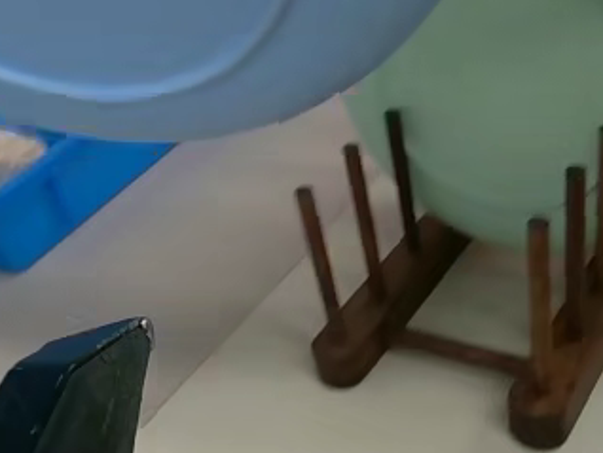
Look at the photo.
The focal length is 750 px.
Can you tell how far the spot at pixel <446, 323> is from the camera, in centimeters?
It's roughly 36 cm from the lens.
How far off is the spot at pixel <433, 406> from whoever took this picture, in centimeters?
It's about 32 cm away.
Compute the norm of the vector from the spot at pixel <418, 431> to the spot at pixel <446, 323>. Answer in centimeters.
Somewhere around 7 cm.
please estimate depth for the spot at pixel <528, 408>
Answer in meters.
It's about 0.28 m away.
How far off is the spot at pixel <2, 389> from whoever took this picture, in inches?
I'd estimate 3 in.
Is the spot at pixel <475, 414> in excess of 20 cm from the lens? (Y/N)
Y
